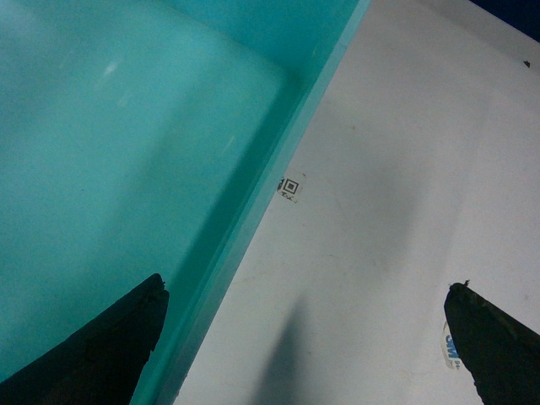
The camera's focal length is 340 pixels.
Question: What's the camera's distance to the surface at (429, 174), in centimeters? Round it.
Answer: 23 centimeters.

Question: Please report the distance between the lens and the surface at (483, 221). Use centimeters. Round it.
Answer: 23 centimeters.

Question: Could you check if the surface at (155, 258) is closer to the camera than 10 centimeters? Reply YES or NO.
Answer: NO.

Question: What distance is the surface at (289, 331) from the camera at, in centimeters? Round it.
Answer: 18 centimeters.

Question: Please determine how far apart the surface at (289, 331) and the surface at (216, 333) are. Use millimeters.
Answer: 39 millimeters.

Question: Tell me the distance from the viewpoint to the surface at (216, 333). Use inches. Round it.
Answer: 7 inches.

